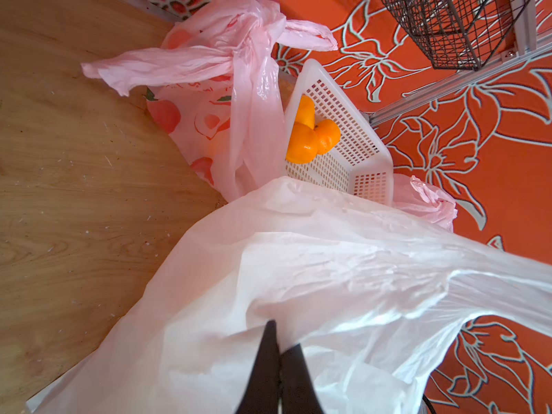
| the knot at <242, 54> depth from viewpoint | 0.226 m |
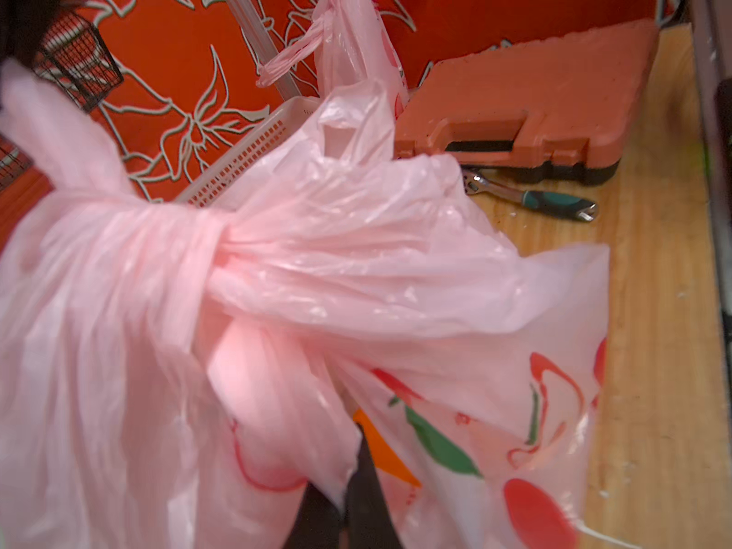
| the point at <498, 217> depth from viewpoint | 0.354 m |
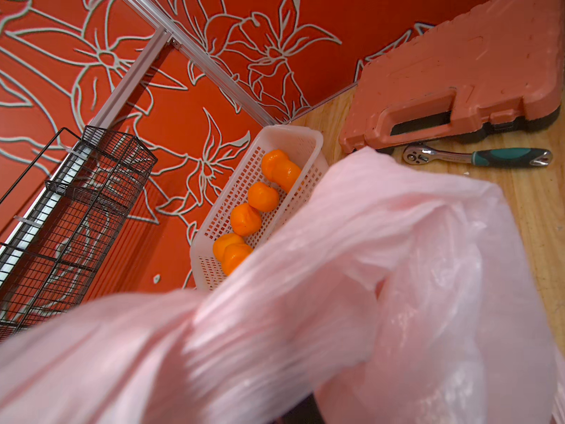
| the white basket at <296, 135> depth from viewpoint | 0.472 m |
